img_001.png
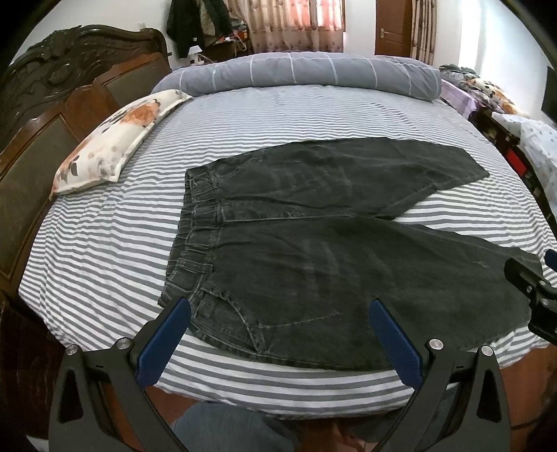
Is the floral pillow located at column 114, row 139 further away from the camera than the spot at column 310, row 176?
Yep
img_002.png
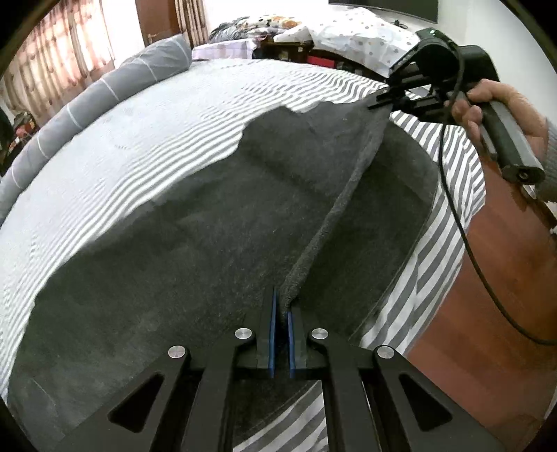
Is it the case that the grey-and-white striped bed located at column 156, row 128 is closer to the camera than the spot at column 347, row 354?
Nope
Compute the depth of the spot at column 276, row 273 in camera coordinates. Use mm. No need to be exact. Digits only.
152
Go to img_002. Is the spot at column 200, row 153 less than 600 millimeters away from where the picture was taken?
Yep
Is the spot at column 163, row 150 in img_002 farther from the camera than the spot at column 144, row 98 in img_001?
Nope
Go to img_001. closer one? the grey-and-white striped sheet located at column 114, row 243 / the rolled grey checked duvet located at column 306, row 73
grey-and-white striped sheet
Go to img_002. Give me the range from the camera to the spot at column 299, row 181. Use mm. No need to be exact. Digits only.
195
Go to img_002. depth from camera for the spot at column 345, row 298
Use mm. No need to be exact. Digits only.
145
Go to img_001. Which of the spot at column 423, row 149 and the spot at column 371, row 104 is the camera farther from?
spot at column 371, row 104
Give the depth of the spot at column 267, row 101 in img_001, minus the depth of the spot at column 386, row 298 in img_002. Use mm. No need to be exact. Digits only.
523
